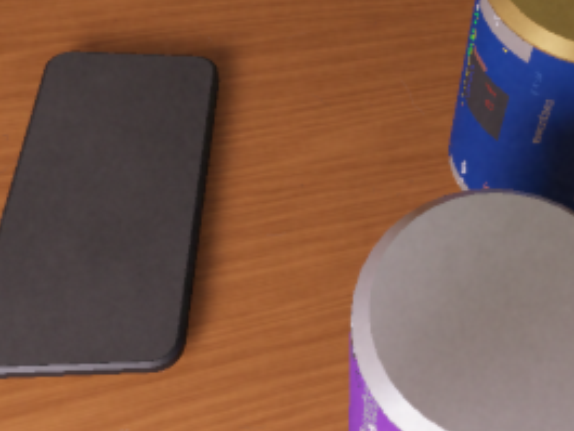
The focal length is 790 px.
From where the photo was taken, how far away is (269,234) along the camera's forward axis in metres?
0.325

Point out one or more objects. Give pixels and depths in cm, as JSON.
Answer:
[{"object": "can", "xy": [488, 362], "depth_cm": 17.7}, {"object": "phone", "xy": [100, 221], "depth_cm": 32.4}]

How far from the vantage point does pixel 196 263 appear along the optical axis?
12.56 inches

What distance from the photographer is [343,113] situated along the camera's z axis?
35.4 cm

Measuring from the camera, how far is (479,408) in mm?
172

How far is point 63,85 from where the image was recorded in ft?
1.177

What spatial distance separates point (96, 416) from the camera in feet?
0.965
